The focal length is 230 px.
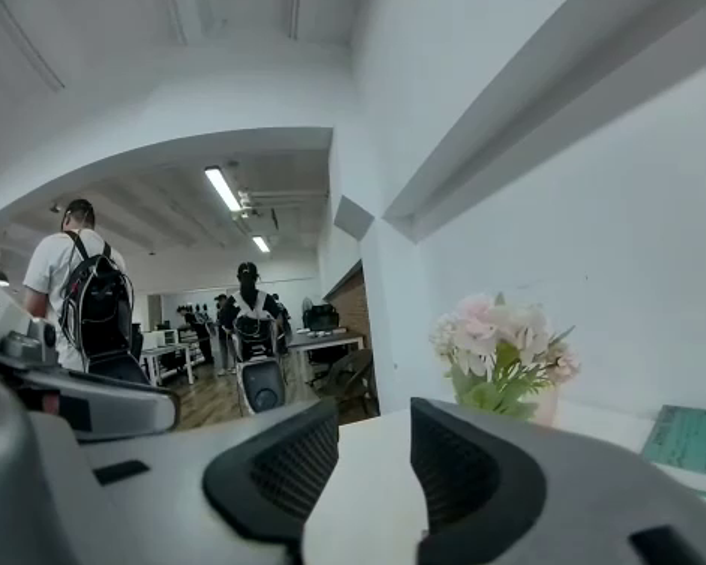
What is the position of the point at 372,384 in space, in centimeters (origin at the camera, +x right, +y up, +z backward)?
(16.7, -91.7, -190.9)

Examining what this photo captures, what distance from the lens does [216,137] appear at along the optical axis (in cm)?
113.2

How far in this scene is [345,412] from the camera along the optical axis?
2.046 metres

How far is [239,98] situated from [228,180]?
1.960 metres

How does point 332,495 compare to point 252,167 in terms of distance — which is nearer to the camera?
point 332,495

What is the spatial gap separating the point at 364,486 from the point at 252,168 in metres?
3.437

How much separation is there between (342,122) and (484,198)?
986 mm

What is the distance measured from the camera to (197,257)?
4.752 m

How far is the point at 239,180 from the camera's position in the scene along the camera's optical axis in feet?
9.827

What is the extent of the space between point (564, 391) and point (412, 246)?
2.826 ft

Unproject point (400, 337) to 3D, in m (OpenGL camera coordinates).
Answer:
(0.223, -0.260, -1.019)

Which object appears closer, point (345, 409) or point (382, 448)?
point (382, 448)

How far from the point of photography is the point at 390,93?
81.1 centimetres

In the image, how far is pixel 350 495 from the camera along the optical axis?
0.274 meters

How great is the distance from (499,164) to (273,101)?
4.529 ft

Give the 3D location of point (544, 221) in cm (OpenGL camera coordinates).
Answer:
(45.3, 15.2, -42.3)

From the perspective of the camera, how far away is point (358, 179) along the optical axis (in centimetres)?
110.5

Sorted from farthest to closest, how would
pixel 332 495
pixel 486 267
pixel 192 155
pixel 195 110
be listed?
pixel 192 155, pixel 195 110, pixel 486 267, pixel 332 495

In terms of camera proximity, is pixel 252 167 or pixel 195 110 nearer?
pixel 195 110

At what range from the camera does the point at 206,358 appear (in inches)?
174.09

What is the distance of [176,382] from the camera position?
3.393 metres

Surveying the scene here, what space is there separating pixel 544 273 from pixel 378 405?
2.078 meters

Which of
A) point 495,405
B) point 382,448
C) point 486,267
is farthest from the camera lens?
point 486,267
